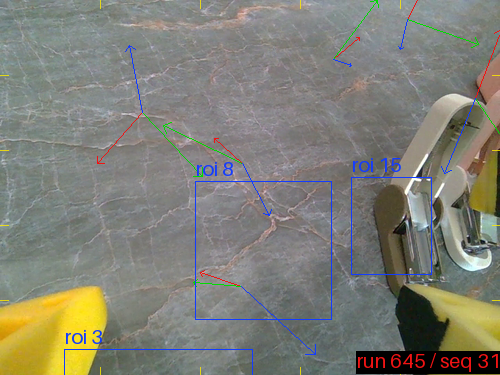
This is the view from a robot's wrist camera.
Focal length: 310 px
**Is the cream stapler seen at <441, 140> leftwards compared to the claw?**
No

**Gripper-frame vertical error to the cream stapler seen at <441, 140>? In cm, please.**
2.4 up

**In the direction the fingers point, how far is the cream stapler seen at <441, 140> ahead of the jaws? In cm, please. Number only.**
9.0

